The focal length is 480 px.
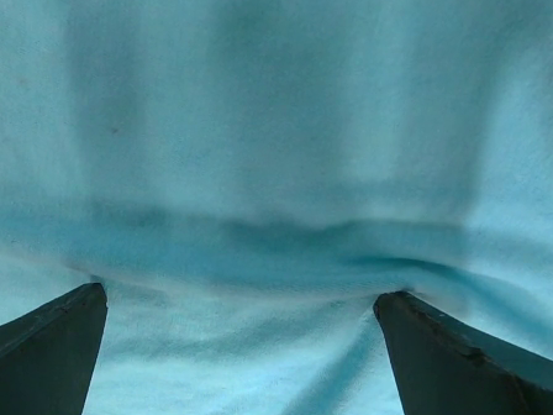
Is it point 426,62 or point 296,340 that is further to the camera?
point 296,340

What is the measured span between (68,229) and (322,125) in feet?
0.261

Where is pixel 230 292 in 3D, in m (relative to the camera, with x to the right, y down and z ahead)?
(-0.014, 0.026, 0.147)

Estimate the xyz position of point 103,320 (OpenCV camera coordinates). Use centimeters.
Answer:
(-5.3, 3.5, 14.3)

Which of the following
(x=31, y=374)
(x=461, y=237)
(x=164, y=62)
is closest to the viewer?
(x=31, y=374)

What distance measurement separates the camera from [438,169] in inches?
5.20

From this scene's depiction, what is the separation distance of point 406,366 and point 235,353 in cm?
5.8

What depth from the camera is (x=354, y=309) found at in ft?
0.500

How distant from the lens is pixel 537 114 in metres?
0.124

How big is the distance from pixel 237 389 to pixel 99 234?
0.076m

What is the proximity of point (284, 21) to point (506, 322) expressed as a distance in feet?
0.372

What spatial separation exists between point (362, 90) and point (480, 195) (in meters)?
0.045

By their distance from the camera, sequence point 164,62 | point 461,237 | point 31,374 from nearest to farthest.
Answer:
point 31,374
point 164,62
point 461,237

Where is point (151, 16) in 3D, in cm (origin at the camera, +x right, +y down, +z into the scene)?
(-3.0, -4.5, 11.5)

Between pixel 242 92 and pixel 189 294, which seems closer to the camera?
pixel 242 92

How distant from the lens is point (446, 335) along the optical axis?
107 mm

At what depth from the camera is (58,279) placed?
14.8 cm

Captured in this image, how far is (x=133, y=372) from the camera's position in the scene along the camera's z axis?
164mm

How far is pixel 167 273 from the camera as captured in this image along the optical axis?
0.144m

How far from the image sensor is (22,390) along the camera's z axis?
0.293ft

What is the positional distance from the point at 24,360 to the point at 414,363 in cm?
9.3

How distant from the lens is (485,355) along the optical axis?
0.308 feet

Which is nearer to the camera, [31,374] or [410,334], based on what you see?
[31,374]
